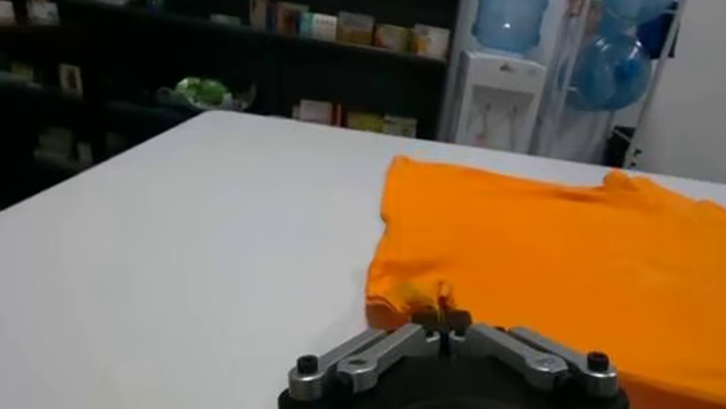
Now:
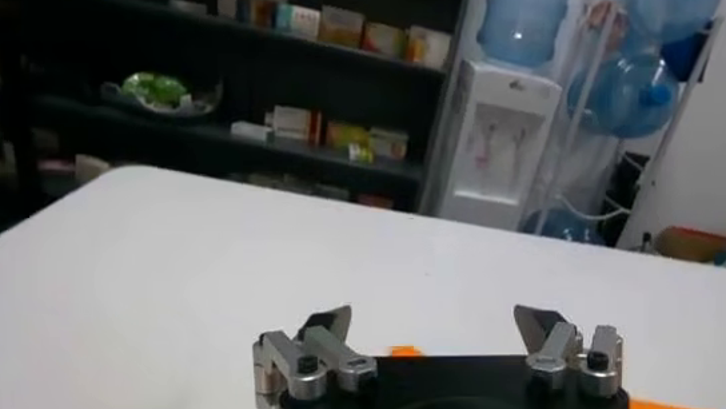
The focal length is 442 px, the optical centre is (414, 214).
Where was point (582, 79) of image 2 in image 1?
[566, 61]
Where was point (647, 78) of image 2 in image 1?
[623, 55]
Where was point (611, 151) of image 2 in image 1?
[603, 127]
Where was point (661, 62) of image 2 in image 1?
[637, 43]
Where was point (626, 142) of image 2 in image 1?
[615, 118]
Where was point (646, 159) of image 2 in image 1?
[633, 131]
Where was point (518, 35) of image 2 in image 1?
[507, 25]
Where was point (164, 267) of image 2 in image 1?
[250, 151]
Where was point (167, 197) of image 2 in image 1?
[243, 125]
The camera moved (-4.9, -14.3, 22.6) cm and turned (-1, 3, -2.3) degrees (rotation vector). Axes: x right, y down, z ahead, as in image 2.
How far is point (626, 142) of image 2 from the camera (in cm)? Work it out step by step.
Same point in image 1: (615, 118)
Lens distortion: small
Without the rotation = (615, 118) rotated by (1, -3, 2.3) degrees = (592, 120)
Parallax in x = 592 - 626 = -34 px
Pixels from centre = 592 - 414 = 178 px
Depth = (focal length * move right - pixels from centre * move ahead) / parallax = (442 * (-4.9) - 178 * 22.6) / (-34) = (-2165.8 - 4022.8) / (-34) = -6188.6 / (-34) = 182.0 cm
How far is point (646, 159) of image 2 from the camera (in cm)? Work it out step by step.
Same point in image 1: (633, 131)
Lens distortion: small
Without the rotation = (633, 131) rotated by (1, -3, 2.3) degrees = (609, 133)
Parallax in x = 609 - 646 = -37 px
Pixels from centre = 609 - 414 = 195 px
Depth = (focal length * move right - pixels from centre * move ahead) / parallax = (442 * (-4.9) - 195 * 22.6) / (-37) = (-2165.8 - 4407) / (-37) = -6572.8 / (-37) = 177.6 cm
